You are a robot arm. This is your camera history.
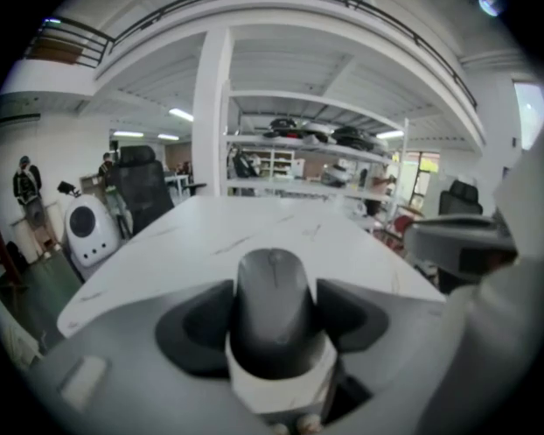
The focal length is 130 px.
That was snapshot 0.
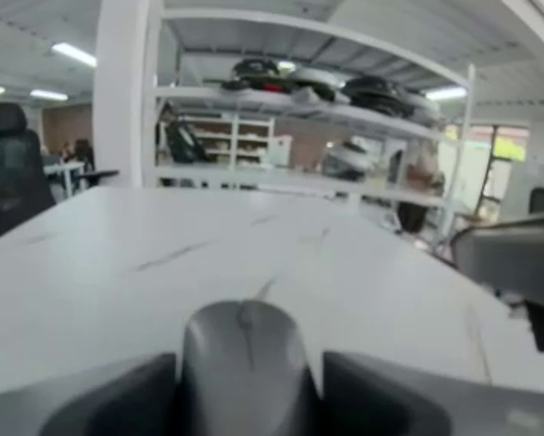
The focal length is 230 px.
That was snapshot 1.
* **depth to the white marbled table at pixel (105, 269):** 203 mm
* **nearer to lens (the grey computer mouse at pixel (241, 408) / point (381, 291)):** the grey computer mouse at pixel (241, 408)
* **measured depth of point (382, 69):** 1458 mm
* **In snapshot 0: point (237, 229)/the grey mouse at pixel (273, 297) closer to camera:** the grey mouse at pixel (273, 297)
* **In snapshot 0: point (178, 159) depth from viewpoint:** 5195 mm
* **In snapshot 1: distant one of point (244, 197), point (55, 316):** point (244, 197)
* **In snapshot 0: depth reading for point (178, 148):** 5006 mm
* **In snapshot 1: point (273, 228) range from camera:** 395 mm
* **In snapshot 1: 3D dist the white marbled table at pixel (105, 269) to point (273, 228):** 261 mm
